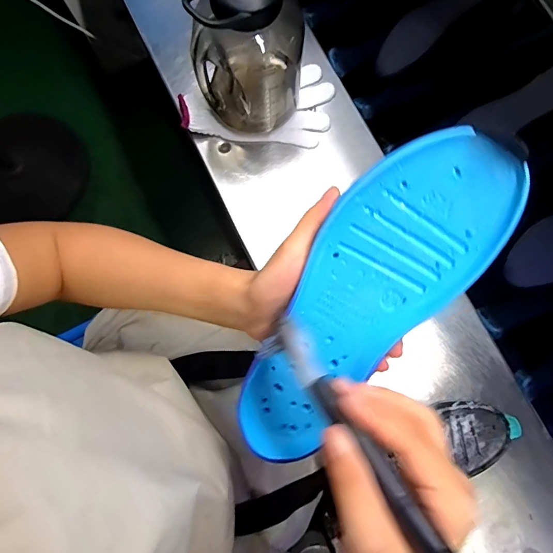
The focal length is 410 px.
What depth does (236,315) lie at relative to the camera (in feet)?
0.984

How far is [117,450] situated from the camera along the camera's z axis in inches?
9.11

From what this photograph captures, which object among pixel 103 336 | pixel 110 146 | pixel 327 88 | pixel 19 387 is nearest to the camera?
pixel 19 387

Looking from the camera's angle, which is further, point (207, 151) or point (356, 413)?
point (207, 151)

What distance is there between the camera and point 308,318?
28.3 cm

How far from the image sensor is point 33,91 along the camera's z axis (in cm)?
132.2

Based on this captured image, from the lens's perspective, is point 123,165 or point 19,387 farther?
point 123,165

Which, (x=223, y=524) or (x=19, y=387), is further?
(x=223, y=524)

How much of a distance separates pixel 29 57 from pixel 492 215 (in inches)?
57.69

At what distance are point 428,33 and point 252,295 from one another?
0.580m

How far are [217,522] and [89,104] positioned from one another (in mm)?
1458

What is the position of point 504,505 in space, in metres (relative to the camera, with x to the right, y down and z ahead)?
(0.279, 0.280, 0.500)

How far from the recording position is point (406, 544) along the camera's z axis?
0.636 feet

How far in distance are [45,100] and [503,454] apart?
5.148 ft

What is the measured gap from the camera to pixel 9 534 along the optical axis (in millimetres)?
167

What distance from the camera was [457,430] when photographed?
498 mm

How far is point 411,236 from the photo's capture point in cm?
25.8

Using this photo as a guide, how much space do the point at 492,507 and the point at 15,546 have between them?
528mm

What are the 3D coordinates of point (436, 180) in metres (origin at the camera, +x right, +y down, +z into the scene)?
(0.094, -0.056, 0.238)

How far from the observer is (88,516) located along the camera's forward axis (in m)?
0.193

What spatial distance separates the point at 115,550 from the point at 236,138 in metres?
0.515

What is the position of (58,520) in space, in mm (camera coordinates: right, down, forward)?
(-96, 108, 180)

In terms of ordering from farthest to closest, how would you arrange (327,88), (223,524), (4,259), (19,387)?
(327,88) > (223,524) > (4,259) > (19,387)
